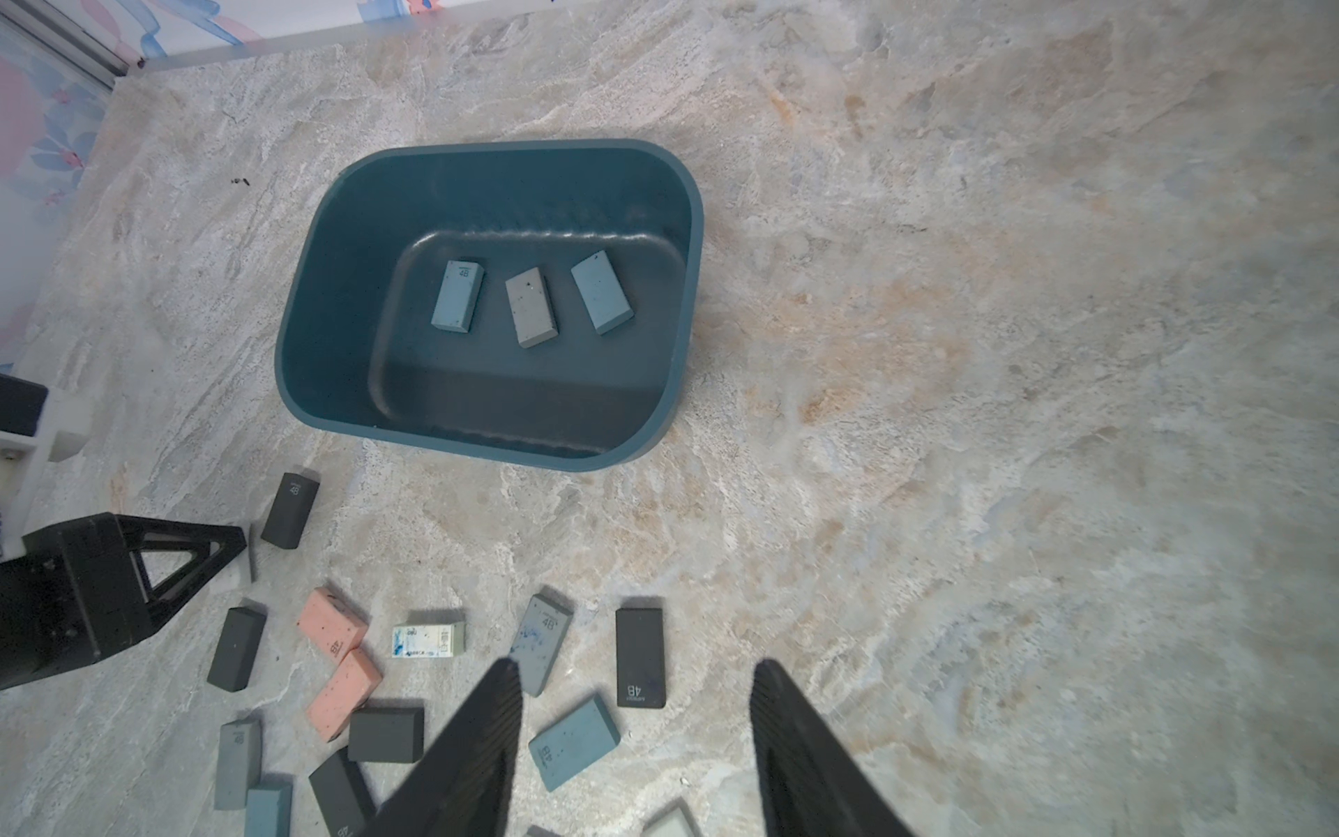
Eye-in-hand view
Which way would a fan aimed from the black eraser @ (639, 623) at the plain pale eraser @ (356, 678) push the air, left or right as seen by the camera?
Left.
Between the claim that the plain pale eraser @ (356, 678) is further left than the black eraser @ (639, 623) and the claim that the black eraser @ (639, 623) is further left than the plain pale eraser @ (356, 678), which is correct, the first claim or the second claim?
The first claim.
